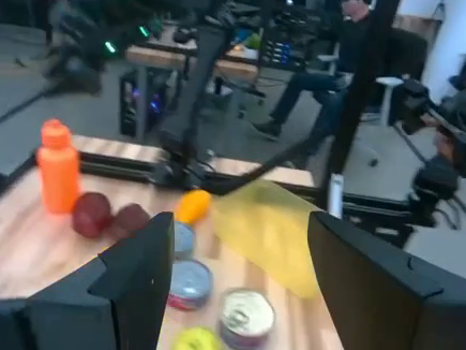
Query: Is the bottle more than 4 centimeters in width? Reply YES or NO.
Result: YES
Query: How far back from the lens is the yellow tray? (Unit: centimetres) No need to be exact. Digits only.
Result: 77
Query: Give me the longest visible dimension of the bottle. (Unit: centimetres) No need to be exact. Digits only.
Result: 20
